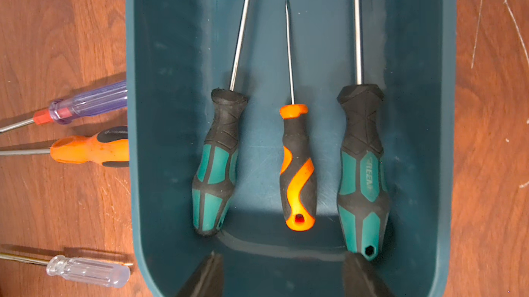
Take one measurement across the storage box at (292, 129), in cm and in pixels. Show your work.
True size: about 16.8 cm
Endpoints: (129, 129), (454, 129)
Size in pixels = 454 - 129 = 325 px
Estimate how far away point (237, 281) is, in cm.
16.6
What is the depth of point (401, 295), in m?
0.133
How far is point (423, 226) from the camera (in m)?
0.129
